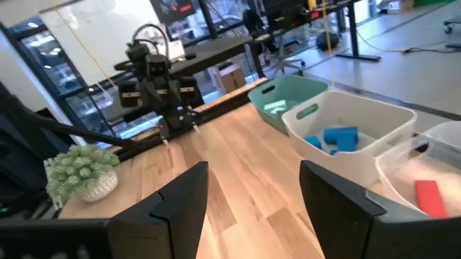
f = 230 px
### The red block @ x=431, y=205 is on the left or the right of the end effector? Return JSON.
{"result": "right"}

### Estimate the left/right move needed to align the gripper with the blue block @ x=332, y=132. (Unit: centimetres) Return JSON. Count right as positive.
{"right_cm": 17.8}

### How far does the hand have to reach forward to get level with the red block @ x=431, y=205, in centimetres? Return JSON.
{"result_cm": 14.1}

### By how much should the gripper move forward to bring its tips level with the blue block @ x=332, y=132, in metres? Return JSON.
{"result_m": 0.330}

